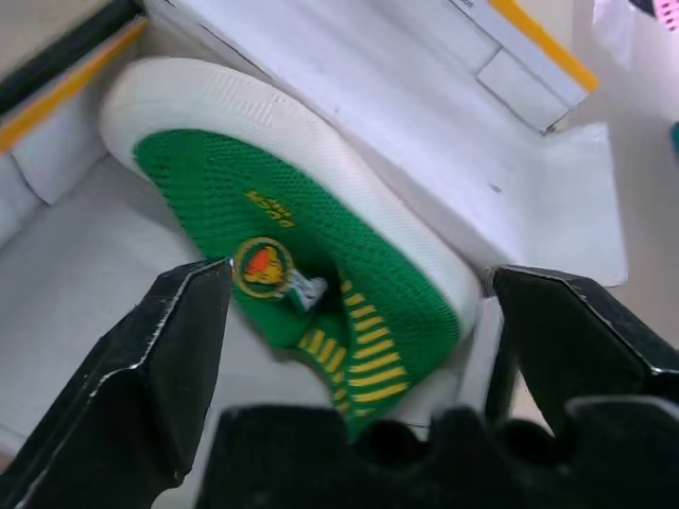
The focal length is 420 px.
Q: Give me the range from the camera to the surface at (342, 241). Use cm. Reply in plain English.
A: Roughly 12.1 cm.
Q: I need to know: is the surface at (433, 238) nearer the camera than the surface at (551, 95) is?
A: yep
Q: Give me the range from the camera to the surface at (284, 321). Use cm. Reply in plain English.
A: 14.5 cm.
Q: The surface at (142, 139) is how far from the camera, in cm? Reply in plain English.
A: Maybe 12.2 cm.
